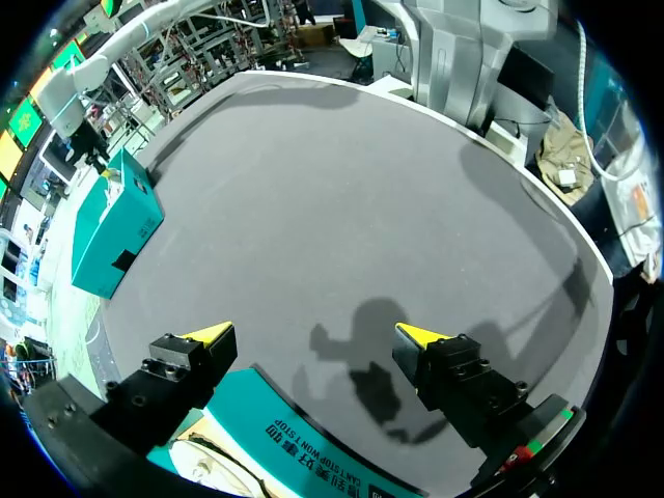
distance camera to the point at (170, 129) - 646mm
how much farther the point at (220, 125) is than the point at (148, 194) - 118mm
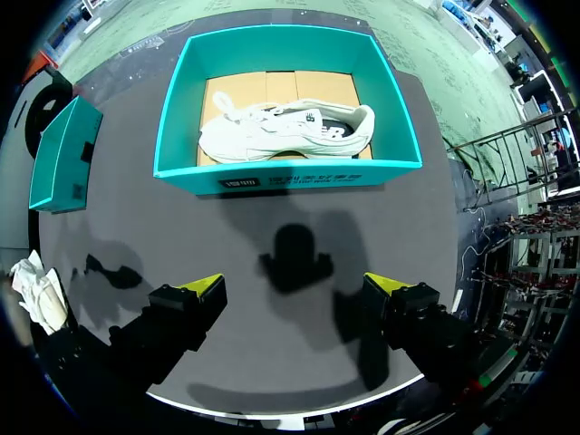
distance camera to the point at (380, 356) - 333mm
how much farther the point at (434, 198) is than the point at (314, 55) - 61mm
